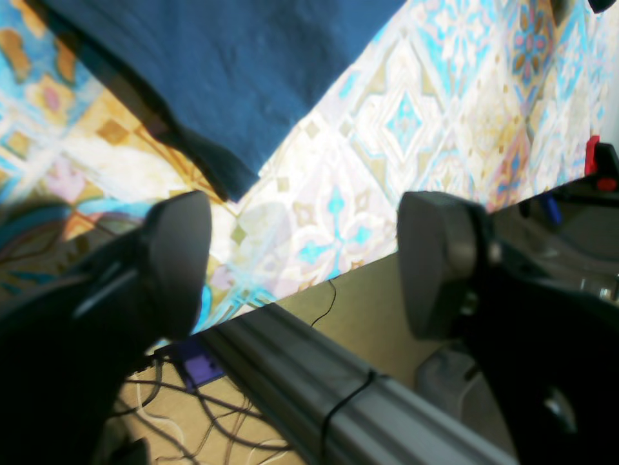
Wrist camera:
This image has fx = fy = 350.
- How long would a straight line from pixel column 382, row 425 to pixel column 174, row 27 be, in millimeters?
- 232 millimeters
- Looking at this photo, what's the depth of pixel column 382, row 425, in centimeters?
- 21.4 centimeters
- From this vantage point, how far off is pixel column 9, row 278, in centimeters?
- 11.6 centimeters
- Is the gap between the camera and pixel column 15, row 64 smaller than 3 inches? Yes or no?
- No
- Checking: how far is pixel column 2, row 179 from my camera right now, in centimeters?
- 11.0 centimeters
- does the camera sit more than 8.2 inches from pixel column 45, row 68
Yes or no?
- No
